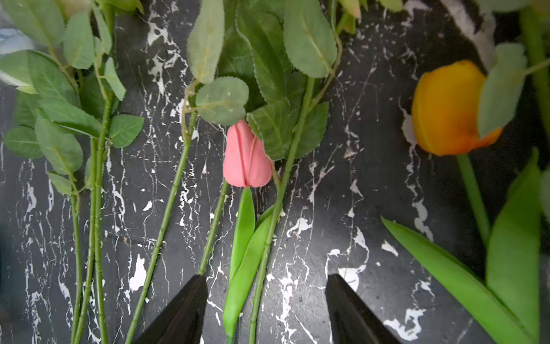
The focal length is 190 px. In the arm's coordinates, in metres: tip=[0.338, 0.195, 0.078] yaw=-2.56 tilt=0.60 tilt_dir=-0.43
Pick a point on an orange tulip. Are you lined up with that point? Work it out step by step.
Orange tulip: pixel (447, 110)
Where the gripper would land if lowered straight down: (300, 245)
Offset right in the image ≈ 0.079 m
Offset up in the image ≈ 0.081 m
Image right, in the arm's axes = (cos(yaw), sin(yaw)) = (cos(-2.56), sin(-2.56)) = (-0.836, -0.549)
Image up, in the arm's axes = (-sin(yaw), cos(yaw)) = (0.549, -0.836)
Move = offset right × image right + offset up × image up = 0.079 × (-0.836, -0.549) + 0.081 × (0.549, -0.836) = (-0.022, -0.111) m
New position = tip + move = (0.338, 0.195) + (-0.022, -0.111) = (0.316, 0.084) m
Distance to move = √((-0.022)² + (-0.111)²) = 0.113 m
Lined up (within 0.02 m)? 0.113 ≥ 0.02, so no
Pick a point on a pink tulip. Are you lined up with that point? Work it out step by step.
Pink tulip: pixel (247, 157)
Where the gripper would land if lowered straight down: (300, 245)
Offset right in the image ≈ -0.029 m
Offset up in the image ≈ 0.062 m
Image right, in the arm's axes = (cos(yaw), sin(yaw)) = (cos(-2.56), sin(-2.56)) = (-0.836, -0.549)
Image up, in the arm's axes = (-sin(yaw), cos(yaw)) = (0.549, -0.836)
Move = offset right × image right + offset up × image up = -0.029 × (-0.836, -0.549) + 0.062 × (0.549, -0.836) = (0.058, -0.036) m
New position = tip + move = (0.338, 0.195) + (0.058, -0.036) = (0.396, 0.159) m
Distance to move = √(0.058² + (-0.036)²) = 0.068 m
Lined up (within 0.02 m)? 0.068 ≥ 0.02, so no
